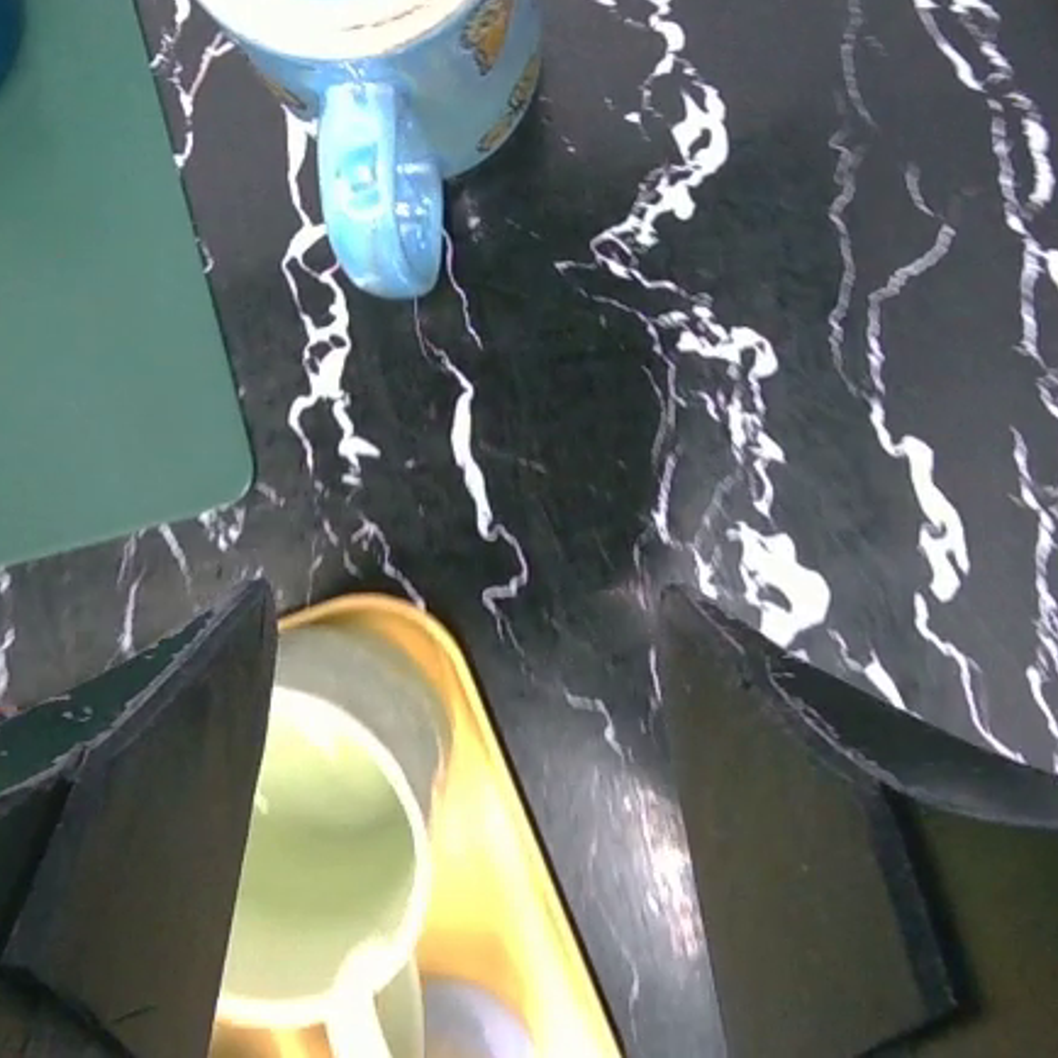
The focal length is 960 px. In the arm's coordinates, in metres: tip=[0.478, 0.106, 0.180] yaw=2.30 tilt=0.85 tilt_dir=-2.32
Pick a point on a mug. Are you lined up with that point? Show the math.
Mug: pixel (381, 8)
Going straight down, the gripper lands at: (523, 530)
Gap right in the picture ≈ -0.023 m
Gap up in the picture ≈ 0.120 m
Picture right, in the arm's axes = (cos(yaw), sin(yaw)) = (cos(2.30), sin(2.30)) = (-0.666, 0.746)
Picture up, in the arm's axes = (-sin(yaw), cos(yaw)) = (-0.746, -0.666)
Move = gap right * picture right + gap up * picture up = -0.023 * (-0.666, 0.746) + 0.120 * (-0.746, -0.666) = (-0.074, -0.097) m
Target = tip + move = (0.478, 0.106) + (-0.074, -0.097) = (0.404, 0.009) m
Distance to move = sqrt((-0.074)^2 + (-0.097)^2) = 0.122 m
Lined up (within 0.02 m)? 0.122 >= 0.02, so no
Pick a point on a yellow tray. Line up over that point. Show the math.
Yellow tray: pixel (500, 934)
Going straight down, the gripper lands at: (523, 530)
Gap right in the picture ≈ -0.009 m
Gap up in the picture ≈ -0.139 m
Picture right, in the arm's axes = (cos(yaw), sin(yaw)) = (cos(2.30), sin(2.30)) = (-0.666, 0.746)
Picture up, in the arm's axes = (-sin(yaw), cos(yaw)) = (-0.746, -0.666)
Move = gap right * picture right + gap up * picture up = -0.009 * (-0.666, 0.746) + (-0.139) * (-0.746, -0.666) = (0.110, 0.086) m
Target = tip + move = (0.478, 0.106) + (0.110, 0.086) = (0.588, 0.192) m
Distance to move = sqrt(0.110^2 + 0.086^2) = 0.140 m
Already lined up (within 0.02 m)? 0.140 >= 0.02, so no
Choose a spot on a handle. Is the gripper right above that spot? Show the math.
Handle: pixel (381, 186)
Going straight down, the gripper lands at: (523, 530)
Gap right in the picture ≈ -0.028 m
Gap up in the picture ≈ 0.088 m
Picture right, in the arm's axes = (cos(yaw), sin(yaw)) = (cos(2.30), sin(2.30)) = (-0.666, 0.746)
Picture up, in the arm's axes = (-sin(yaw), cos(yaw)) = (-0.746, -0.666)
Move = gap right * picture right + gap up * picture up = -0.028 * (-0.666, 0.746) + 0.088 * (-0.746, -0.666) = (-0.047, -0.079) m
Target = tip + move = (0.478, 0.106) + (-0.047, -0.079) = (0.431, 0.027) m
Distance to move = sqrt((-0.047)^2 + (-0.079)^2) = 0.092 m
Lined up (within 0.02 m)? 0.092 >= 0.02, so no
